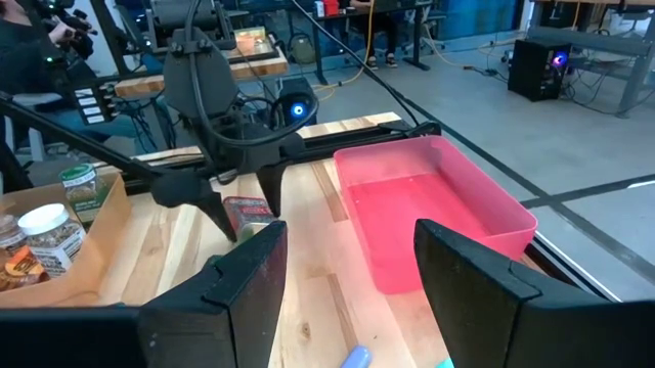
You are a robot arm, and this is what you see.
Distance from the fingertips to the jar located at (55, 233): 17 inches.
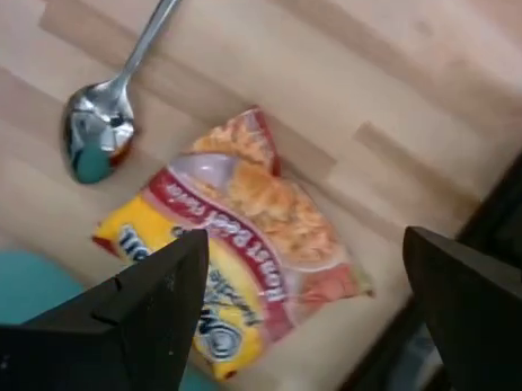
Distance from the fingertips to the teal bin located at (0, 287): 9 inches.
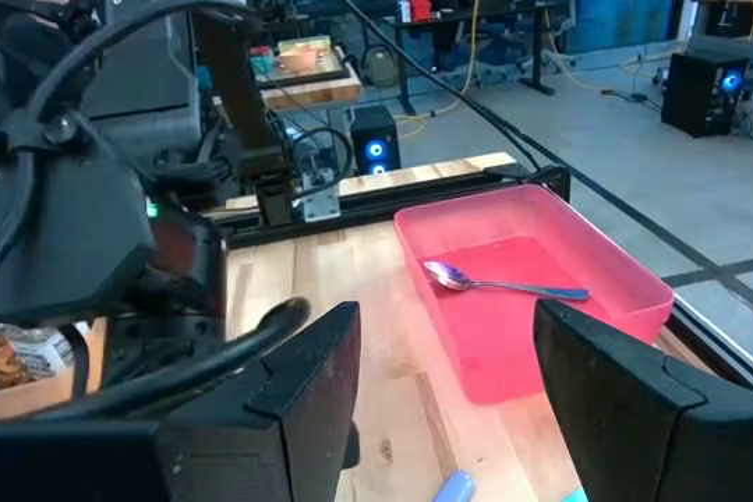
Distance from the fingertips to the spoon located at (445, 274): 16 inches.
